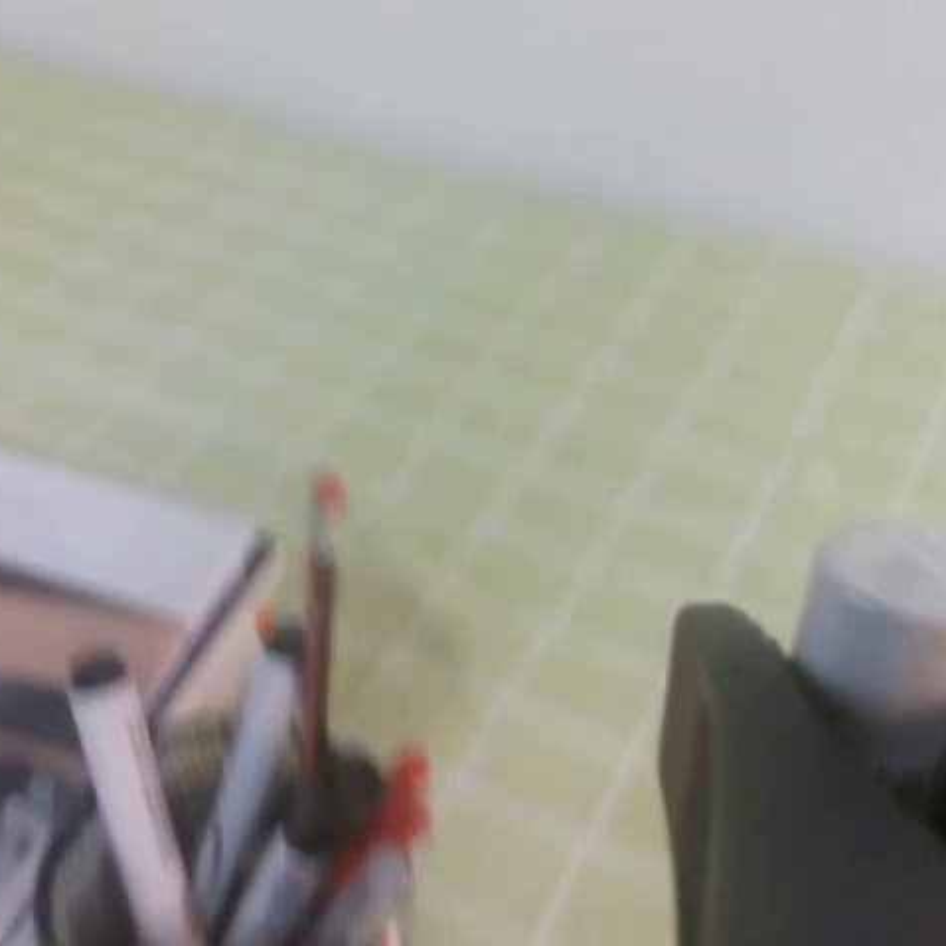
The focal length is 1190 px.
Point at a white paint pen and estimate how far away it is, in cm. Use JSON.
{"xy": [107, 708], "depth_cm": 28.8}
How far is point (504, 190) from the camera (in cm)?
66.7
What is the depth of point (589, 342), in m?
0.572
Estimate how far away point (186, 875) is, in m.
0.322
